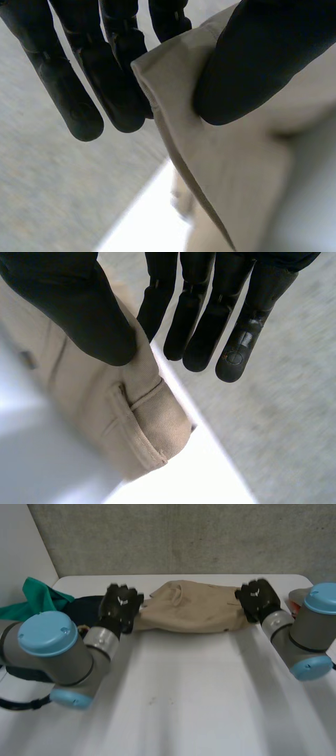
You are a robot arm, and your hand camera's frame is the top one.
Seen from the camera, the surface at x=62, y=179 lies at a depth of 0.570m.
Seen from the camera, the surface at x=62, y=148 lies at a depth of 0.577m.
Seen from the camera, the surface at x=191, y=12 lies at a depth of 0.735m.
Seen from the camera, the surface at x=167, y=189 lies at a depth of 0.515m.
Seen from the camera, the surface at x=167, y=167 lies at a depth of 0.620m.
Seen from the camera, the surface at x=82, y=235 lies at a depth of 0.572m.
